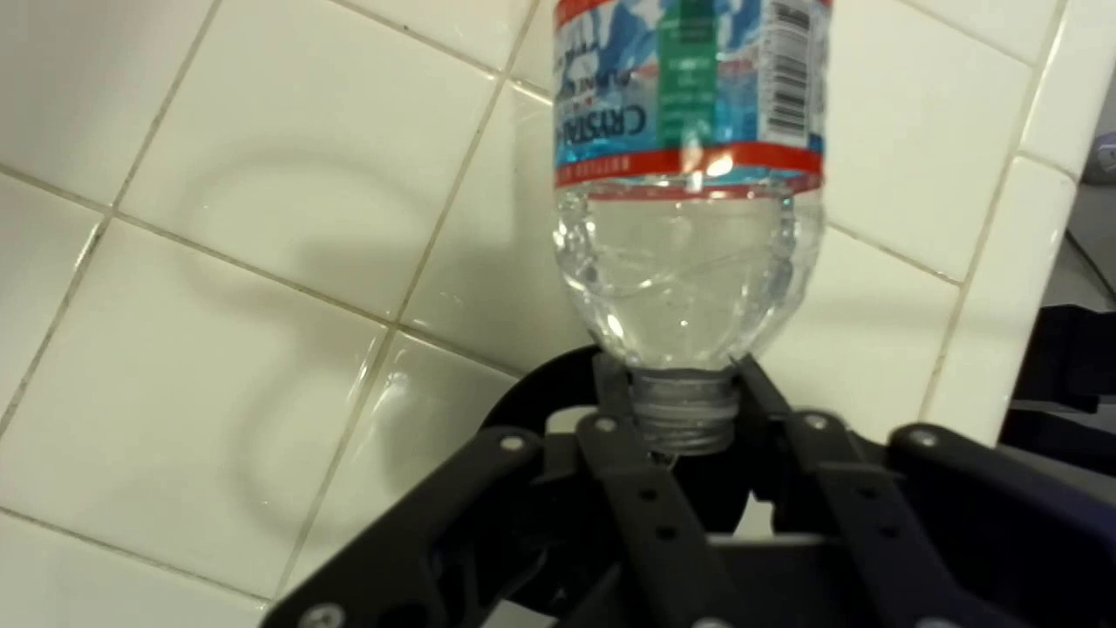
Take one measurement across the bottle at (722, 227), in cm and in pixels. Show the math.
Physical size ≈ 6.0 cm
Endpoints: (556, 227), (823, 227)
Size in the image = 823 - 556 = 267 px
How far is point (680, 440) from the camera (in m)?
0.15
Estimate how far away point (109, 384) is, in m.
0.23
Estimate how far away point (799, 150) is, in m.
0.13
